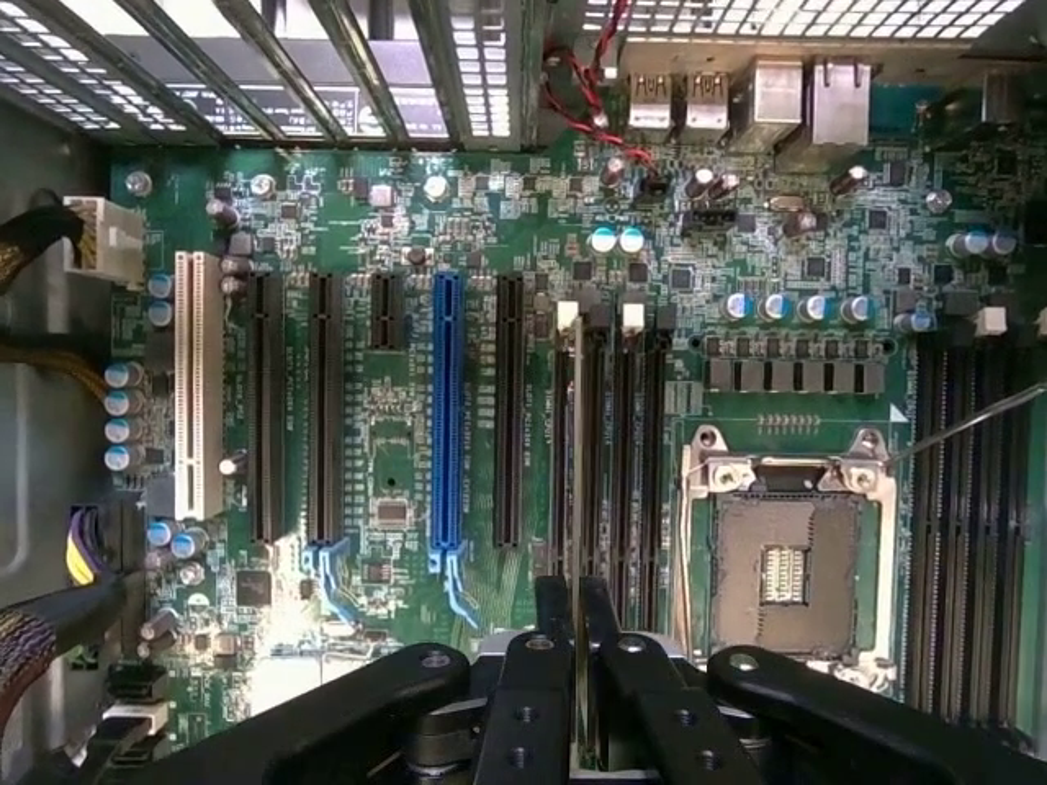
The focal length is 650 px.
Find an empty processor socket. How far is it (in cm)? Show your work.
Position in the image: (787, 555)
Edge pixels: (716, 571), (854, 576)
Apparent size = √((854 - 716)² + (576 - 571)²) = 138 px
True size ≈ 4.8 cm
Distance from the camera = focal length × true size / apparent size = 650 × 4.8 / 138 = 22.6 cm
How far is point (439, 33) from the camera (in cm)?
14.1
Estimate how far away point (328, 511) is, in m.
0.211
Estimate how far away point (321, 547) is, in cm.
21.1
